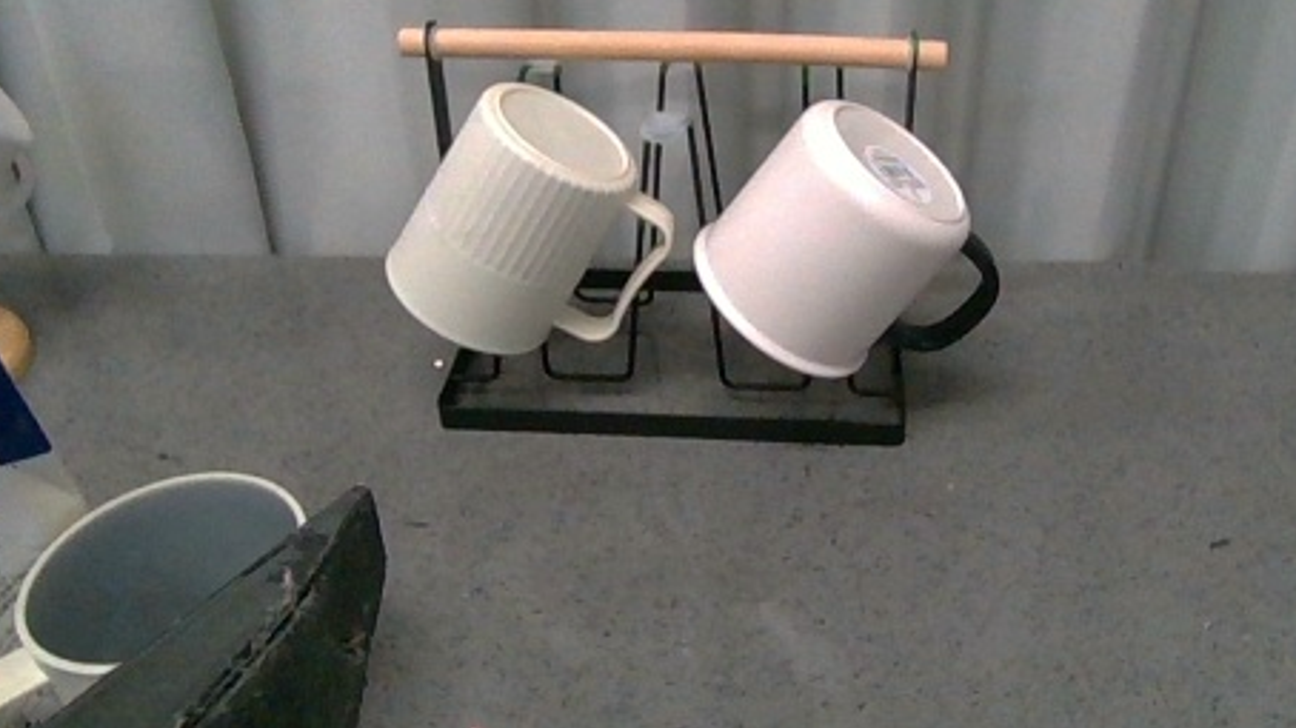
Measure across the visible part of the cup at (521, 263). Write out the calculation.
True size ≈ 11.4 cm
Edge pixels: (473, 347), (604, 123)
Apparent size = √((604 − 473)² + (347 − 123)²) = 259 px
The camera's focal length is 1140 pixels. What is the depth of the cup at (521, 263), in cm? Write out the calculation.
Depth = focal length × true size / apparent size = 1140 × 11.4 / 259 = 50.2 cm
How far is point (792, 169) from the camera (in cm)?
46.5
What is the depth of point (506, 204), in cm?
46.5
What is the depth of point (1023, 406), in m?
0.574
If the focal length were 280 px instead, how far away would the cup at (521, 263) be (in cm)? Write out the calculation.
Depth = focal length × true size / apparent size = 280 × 11.4 / 259 = 12.3 cm
